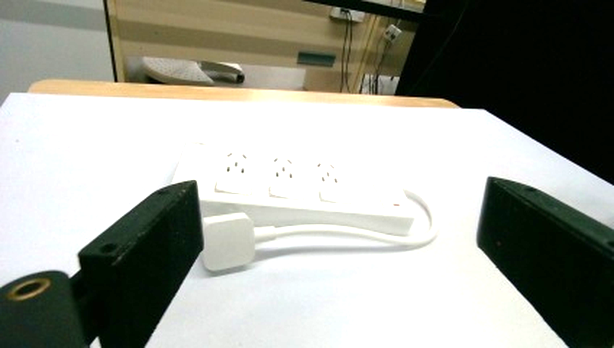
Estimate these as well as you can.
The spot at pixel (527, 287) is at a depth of 7.8 centimeters.
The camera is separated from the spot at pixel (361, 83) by 188.2 centimeters.
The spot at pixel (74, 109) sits 35.3 centimeters from the camera.
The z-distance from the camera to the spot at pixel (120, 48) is 127.6 centimeters.
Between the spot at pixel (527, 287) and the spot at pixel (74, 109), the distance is 43.3 centimeters.
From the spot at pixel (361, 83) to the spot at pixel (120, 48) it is 124.4 centimeters.
